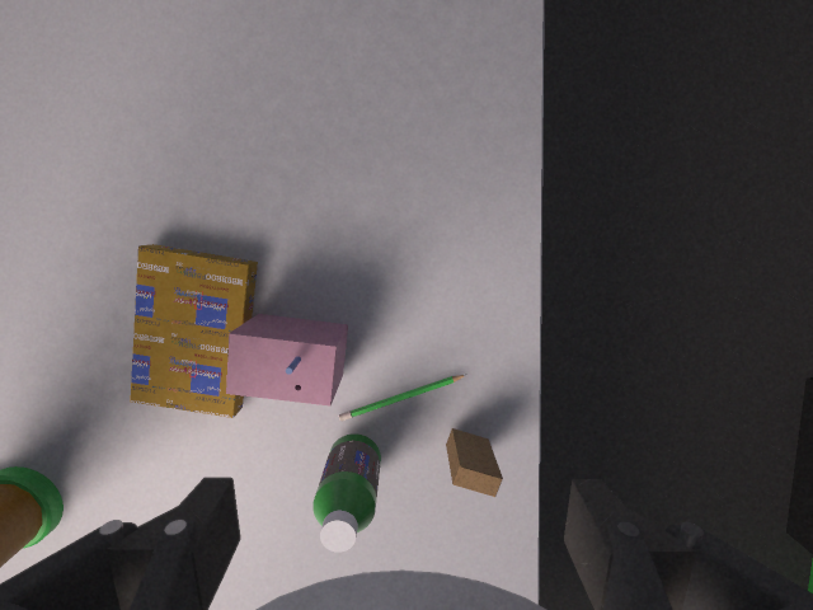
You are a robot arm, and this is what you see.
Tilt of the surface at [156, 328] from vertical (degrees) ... 90°
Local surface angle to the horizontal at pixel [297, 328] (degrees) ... 90°
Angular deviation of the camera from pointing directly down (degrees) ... 11°
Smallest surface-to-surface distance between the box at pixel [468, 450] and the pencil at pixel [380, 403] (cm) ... 5.0 cm
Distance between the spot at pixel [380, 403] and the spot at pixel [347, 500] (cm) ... 10.8 cm
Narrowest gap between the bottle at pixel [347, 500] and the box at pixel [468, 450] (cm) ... 7.2 cm
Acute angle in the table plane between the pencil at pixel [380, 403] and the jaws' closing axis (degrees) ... 20°
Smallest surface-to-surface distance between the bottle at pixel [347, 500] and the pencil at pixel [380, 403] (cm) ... 1.9 cm
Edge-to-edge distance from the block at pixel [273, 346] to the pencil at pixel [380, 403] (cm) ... 3.9 cm
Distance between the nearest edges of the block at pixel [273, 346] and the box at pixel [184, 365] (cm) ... 0.6 cm
